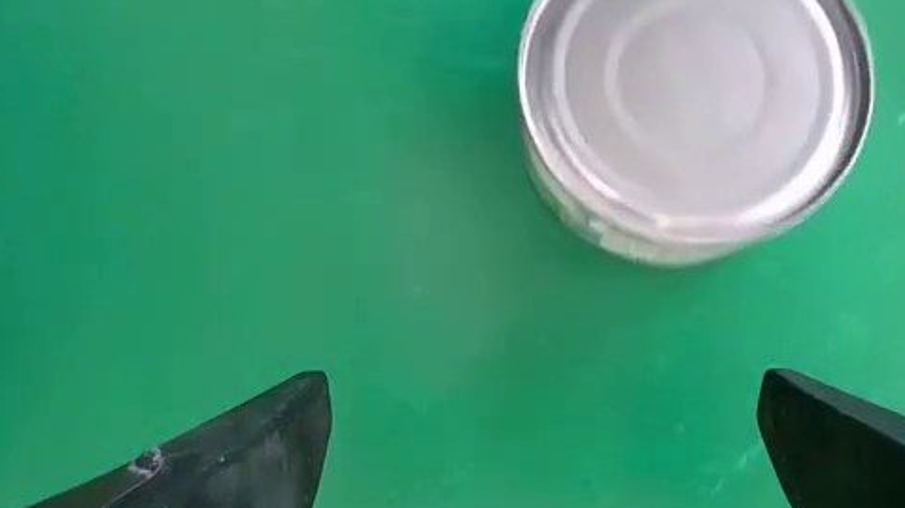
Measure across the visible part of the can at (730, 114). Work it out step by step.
Real span: about 8.4 cm
Edge pixels: (522, 114), (870, 114)
Span in pixels = 870 - 522 = 348 px
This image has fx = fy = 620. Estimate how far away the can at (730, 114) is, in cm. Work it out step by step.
Distance = focal length * real span / span in pixels = 620 * 8.4 / 348 = 15.0 cm
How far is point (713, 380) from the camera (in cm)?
17.9
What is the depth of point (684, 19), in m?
0.150
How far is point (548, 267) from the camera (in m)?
0.184
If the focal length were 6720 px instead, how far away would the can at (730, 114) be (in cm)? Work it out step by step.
Distance = focal length * real span / span in pixels = 6720 * 8.4 / 348 = 162.2 cm
